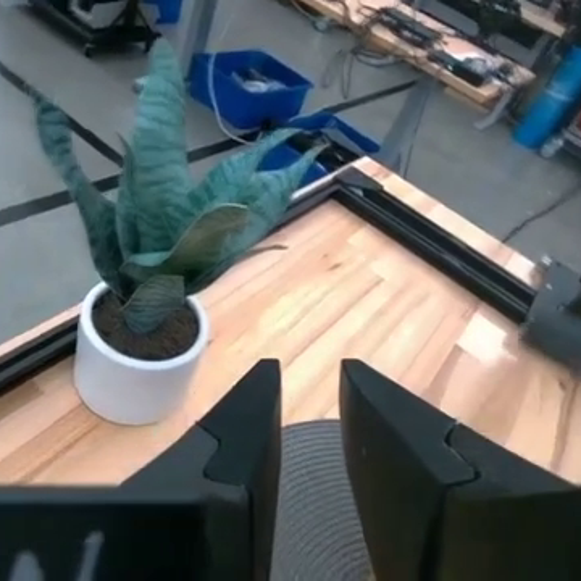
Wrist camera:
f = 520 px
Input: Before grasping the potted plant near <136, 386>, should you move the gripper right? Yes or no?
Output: No.
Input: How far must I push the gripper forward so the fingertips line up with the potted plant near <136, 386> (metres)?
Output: That'd be 0.226 metres.
